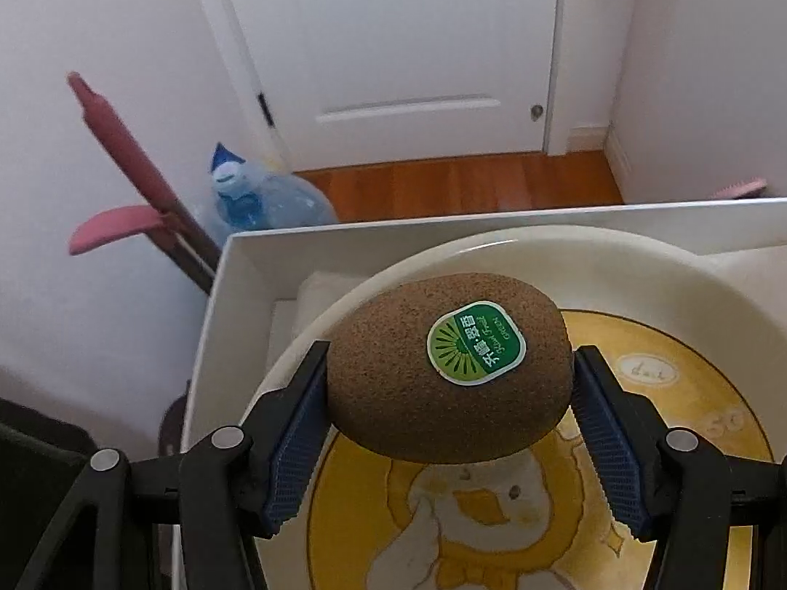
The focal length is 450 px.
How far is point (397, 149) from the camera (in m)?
1.231
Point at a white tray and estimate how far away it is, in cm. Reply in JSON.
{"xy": [220, 315], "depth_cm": 13.1}
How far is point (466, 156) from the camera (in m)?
1.277
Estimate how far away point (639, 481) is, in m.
0.063
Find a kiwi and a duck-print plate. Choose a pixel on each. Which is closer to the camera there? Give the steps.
Kiwi: pixel (446, 374), depth ~ 8.2 cm
Duck-print plate: pixel (693, 293), depth ~ 13.9 cm
Comparison: 8.2 < 13.9
Closer: kiwi
